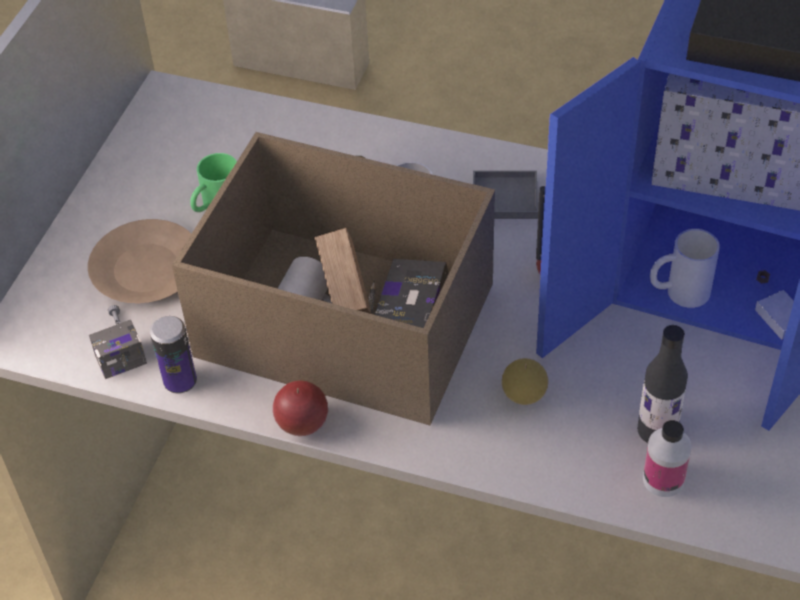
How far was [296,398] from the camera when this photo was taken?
7.157 feet

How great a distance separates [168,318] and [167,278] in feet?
0.78

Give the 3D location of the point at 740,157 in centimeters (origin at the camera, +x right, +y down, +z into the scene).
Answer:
(48.3, -20.2, 209.4)

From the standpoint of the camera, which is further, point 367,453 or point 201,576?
point 201,576

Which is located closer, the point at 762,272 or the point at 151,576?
the point at 762,272

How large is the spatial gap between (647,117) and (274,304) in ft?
1.99

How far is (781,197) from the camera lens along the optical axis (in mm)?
2130

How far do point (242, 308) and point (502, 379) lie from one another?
0.41 metres

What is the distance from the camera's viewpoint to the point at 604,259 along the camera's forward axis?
2259mm

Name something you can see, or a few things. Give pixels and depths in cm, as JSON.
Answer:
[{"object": "bottle", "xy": [663, 384], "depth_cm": 208.8}, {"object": "mug", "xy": [690, 268], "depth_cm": 228.4}]

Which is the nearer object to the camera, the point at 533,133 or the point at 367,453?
the point at 367,453

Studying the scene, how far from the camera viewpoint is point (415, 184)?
2.29 metres

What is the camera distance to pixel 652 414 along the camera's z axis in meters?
2.14

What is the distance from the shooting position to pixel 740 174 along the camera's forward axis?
2.12 meters

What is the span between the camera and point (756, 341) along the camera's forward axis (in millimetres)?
2311

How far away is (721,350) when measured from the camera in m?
2.31

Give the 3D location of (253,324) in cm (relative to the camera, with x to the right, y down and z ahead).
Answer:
(-21.9, 3.7, 220.5)

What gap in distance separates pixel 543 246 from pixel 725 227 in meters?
0.48
